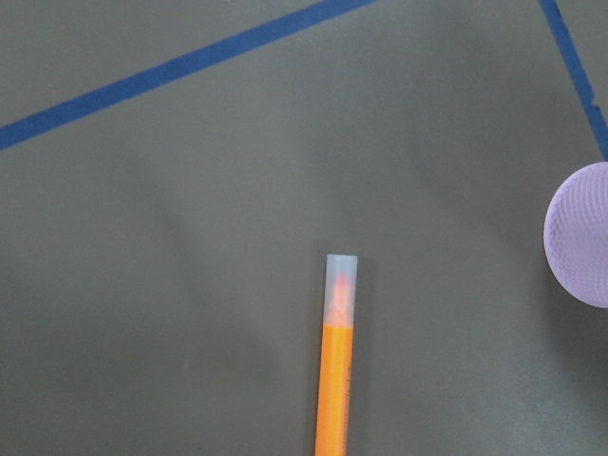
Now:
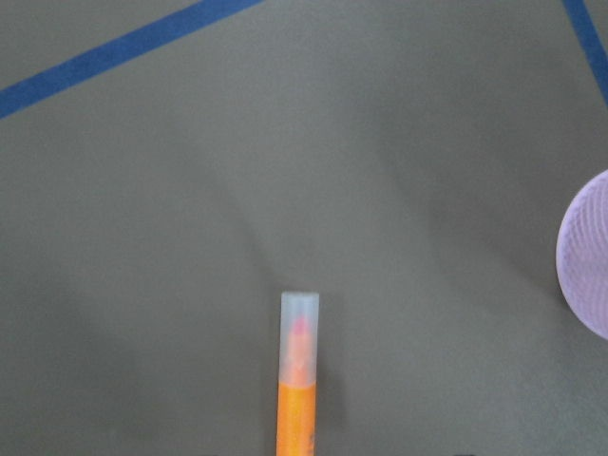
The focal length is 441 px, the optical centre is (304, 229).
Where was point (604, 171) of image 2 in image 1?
[583, 167]
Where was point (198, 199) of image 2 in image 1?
[261, 178]
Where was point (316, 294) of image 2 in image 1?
[355, 257]
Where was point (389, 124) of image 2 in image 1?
[414, 124]
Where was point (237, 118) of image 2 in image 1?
[295, 114]
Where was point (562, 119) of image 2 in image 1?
[549, 125]
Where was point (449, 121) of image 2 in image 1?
[461, 123]
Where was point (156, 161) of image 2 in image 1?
[229, 147]
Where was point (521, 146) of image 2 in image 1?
[517, 145]
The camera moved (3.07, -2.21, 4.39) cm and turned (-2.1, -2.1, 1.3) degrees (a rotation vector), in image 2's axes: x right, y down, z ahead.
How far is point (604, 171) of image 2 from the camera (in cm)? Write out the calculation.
Match in image 1: (583, 167)
Lens distortion: small
Without the rotation = (583, 167) rotated by (2.1, 2.1, -1.3) degrees = (606, 142)
Parallax in y = 142 - 171 = -29 px
Pixels from centre = 142 - 229 = -87 px
Depth = (focal length × move down - pixels from centre × move ahead) / parallax = (441 × (-2.21) - (-87) × 4.39) / (-29) = (-974.61 - (-381.93)) / (-29) = -592.68 / (-29) = 20.4 cm
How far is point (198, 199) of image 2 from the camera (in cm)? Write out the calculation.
Match in image 1: (261, 178)
Lens distortion: small
Without the rotation = (261, 178) rotated by (2.1, 2.1, -1.3) degrees = (276, 163)
Parallax in x = 276 - 198 = 78 px
Pixels from centre = 276 - 304 = -28 px
Depth = (focal length × move right - pixels from centre × move ahead) / parallax = (441 × 3.07 - (-28) × 4.39) / 78 = (1353.87 - (-122.92)) / 78 = 1476.79 / 78 = 18.9 cm
